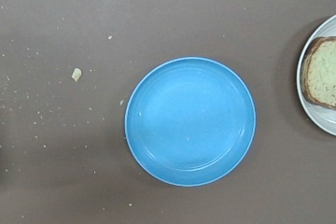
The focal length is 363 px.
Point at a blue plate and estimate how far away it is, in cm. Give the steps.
Pixel: (190, 121)
Opposite edges: (124, 121), (256, 121)
Apparent size = 256 − 124 = 132 px
True size ≈ 20.2 cm
Depth = focal length × true size ÷ apparent size = 363 × 20.2 ÷ 132 = 55.5 cm
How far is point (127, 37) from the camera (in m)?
0.549
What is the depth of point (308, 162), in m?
0.586
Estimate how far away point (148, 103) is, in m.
0.559
